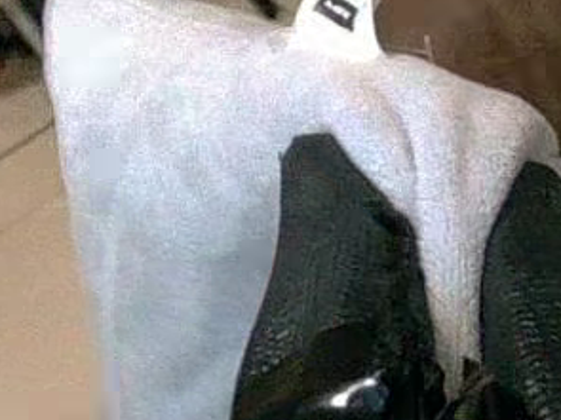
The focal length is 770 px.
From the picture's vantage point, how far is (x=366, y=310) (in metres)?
0.065

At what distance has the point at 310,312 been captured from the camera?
0.067m

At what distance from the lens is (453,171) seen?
76 mm

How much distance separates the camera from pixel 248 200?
11.3 centimetres

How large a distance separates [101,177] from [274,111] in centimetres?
5.6

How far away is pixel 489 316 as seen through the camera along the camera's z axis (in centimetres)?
6.7

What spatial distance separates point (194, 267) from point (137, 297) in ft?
0.066

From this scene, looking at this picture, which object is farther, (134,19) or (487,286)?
(134,19)

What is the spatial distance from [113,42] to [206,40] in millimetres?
31

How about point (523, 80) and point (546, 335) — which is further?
point (523, 80)

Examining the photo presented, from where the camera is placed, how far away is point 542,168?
0.080 m

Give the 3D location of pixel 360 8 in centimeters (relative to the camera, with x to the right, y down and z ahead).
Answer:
(1.2, -3.1, 11.7)

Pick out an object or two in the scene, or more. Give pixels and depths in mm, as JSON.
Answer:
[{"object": "small white tag", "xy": [339, 14], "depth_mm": 117}]

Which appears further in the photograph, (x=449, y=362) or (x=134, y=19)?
(x=134, y=19)

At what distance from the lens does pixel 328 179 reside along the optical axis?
0.078 metres

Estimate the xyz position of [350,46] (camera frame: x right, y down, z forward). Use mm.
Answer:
(10, -23, 107)

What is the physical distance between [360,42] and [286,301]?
5.1 cm

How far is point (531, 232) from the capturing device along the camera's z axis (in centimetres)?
7.0
